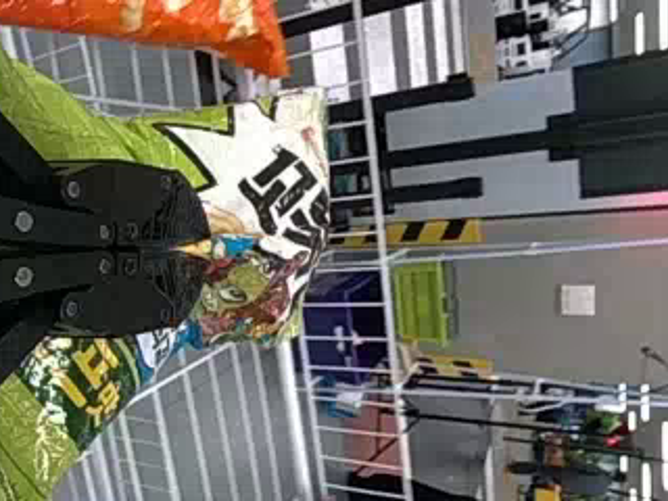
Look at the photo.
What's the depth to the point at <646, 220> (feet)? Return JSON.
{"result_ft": 5.4}
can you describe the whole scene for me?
a black gripper is up against a shiny green snack-style bag with korean writing and cartoon art, in or over a white wire basket or rack. part of an orange bag shows nearby, and the background has a grey wall, a bright green crate, a dark purple-blue bin and some yellow and black striped markings. the view looks turned on its side.
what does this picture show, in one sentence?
it shows a black robot gripper at a green snack-style bag beside white wire racking, with crates and a grey wall behind.
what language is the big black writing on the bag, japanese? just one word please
korean
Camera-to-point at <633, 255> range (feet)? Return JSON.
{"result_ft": 5.5}
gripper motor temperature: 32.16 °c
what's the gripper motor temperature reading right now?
the gripper motor is reading 32.16 °c.
